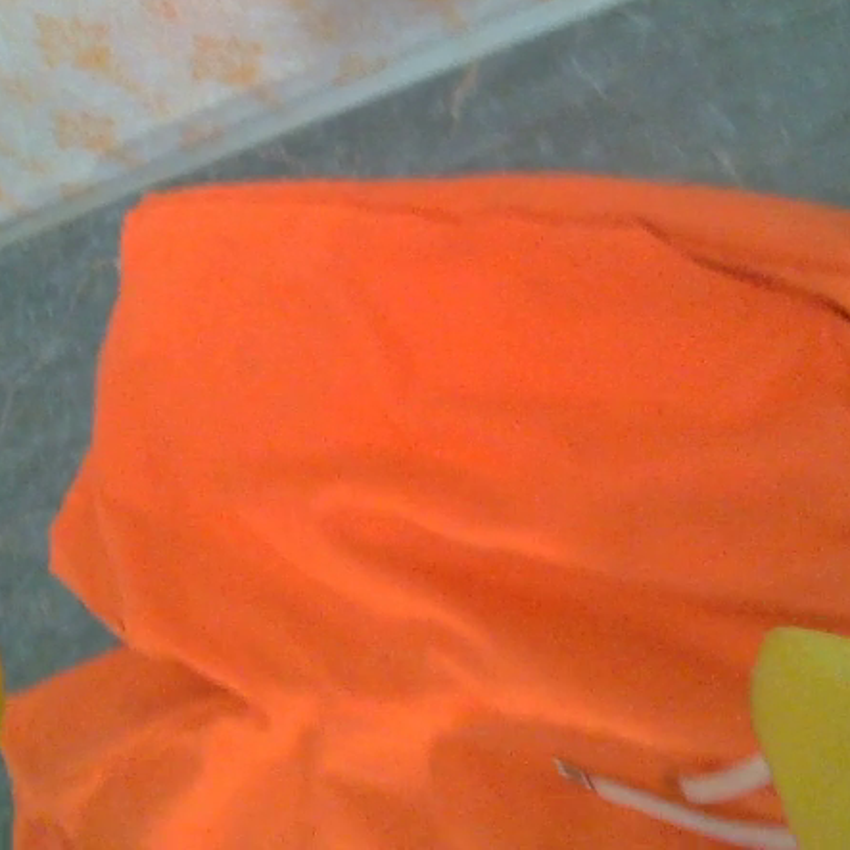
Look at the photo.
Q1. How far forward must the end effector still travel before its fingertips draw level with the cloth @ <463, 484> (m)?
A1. 0.209m.

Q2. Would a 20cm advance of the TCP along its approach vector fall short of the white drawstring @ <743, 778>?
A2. No.

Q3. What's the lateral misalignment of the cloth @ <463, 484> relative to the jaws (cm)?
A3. 3.9cm right.

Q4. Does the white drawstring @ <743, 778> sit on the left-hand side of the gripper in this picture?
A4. No.

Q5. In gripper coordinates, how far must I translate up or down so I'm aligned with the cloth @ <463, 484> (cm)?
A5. 11.2cm down.

